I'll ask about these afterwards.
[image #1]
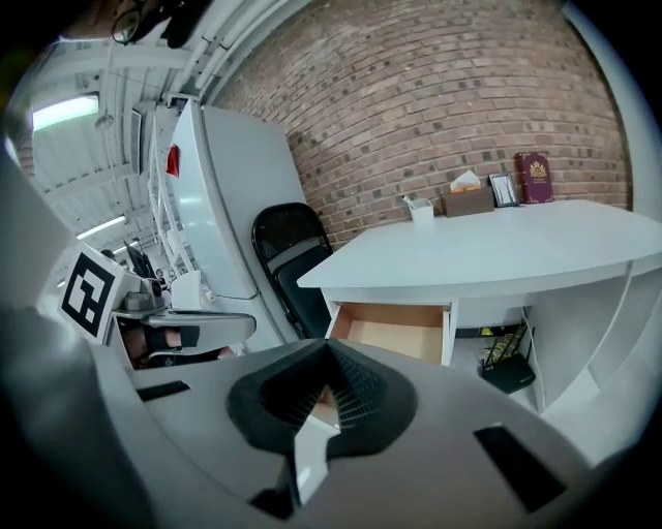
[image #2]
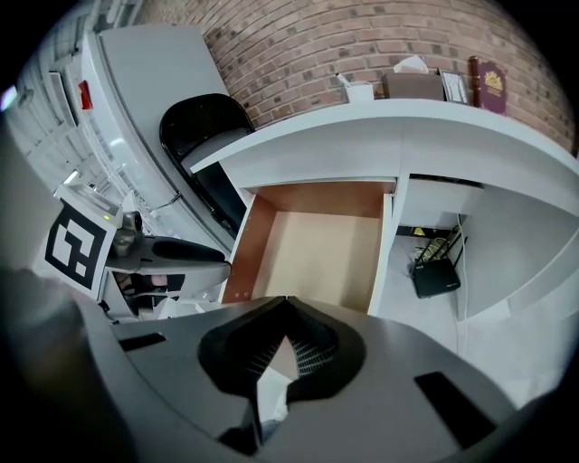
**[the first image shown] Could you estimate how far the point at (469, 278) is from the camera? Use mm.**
186 millimeters

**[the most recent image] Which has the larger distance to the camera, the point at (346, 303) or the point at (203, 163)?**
the point at (346, 303)

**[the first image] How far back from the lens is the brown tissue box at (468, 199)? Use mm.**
471 millimeters

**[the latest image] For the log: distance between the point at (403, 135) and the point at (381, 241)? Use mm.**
136 millimeters

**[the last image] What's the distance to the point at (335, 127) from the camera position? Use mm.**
131 millimeters

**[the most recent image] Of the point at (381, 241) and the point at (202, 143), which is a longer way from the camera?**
the point at (202, 143)

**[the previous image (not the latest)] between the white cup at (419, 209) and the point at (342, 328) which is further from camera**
the white cup at (419, 209)

